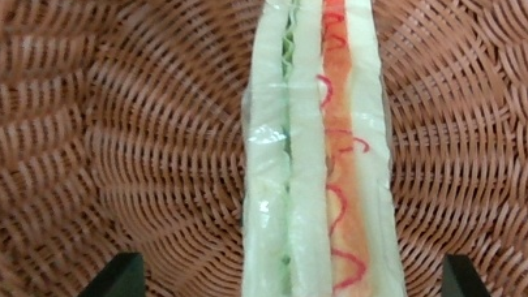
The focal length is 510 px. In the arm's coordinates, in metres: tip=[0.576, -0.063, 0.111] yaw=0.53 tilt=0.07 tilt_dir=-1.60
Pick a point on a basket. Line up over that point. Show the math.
Basket: at (71, 81)
Where the gripper would land: (297, 262)
Offset right in the image ≈ -0.118 m
Offset up in the image ≈ 0.044 m
Image right, in the arm's axes = (cos(yaw), sin(yaw)) = (cos(0.53), sin(0.53)) = (0.863, 0.506)
Image up, in the arm's axes = (-sin(yaw), cos(yaw)) = (-0.506, 0.863)
Move = offset right × image right + offset up × image up = -0.118 × (0.863, 0.506) + 0.044 × (-0.506, 0.863) = (-0.124, -0.022) m
New position = tip + move = (0.576, -0.063) + (-0.124, -0.022) = (0.452, -0.085) m
Distance to move = √((-0.124)² + (-0.022)²) = 0.126 m
Lined up before the move (within 0.02 m)? 0.126 ≥ 0.02, so no
